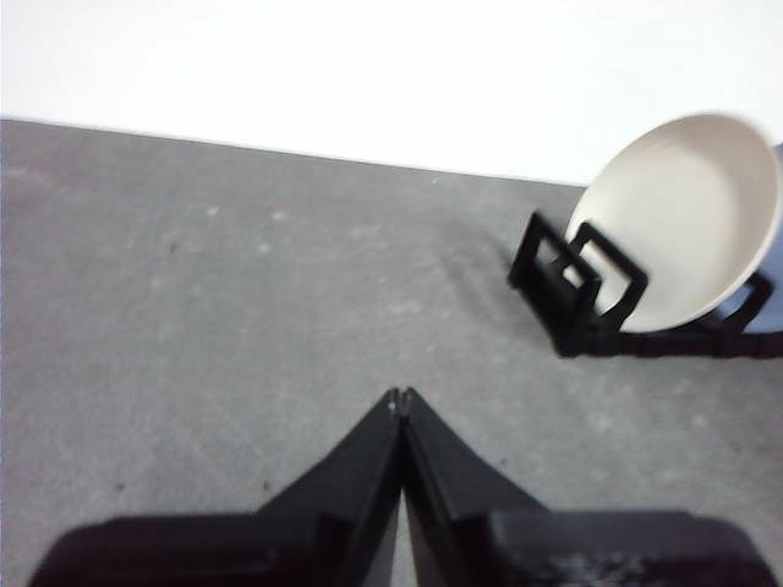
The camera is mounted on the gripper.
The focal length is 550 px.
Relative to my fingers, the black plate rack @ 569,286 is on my right.
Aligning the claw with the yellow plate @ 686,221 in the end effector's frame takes 25.2 centimetres to the right and 4.0 centimetres down.
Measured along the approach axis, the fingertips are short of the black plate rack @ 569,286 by 33.8 centimetres.
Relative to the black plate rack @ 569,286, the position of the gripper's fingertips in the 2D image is lower.
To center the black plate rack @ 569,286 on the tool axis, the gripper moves 14.6 centimetres to the right and 9.0 centimetres down.
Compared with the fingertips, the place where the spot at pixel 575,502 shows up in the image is lower.
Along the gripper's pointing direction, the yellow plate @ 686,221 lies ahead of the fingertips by 36.7 centimetres.
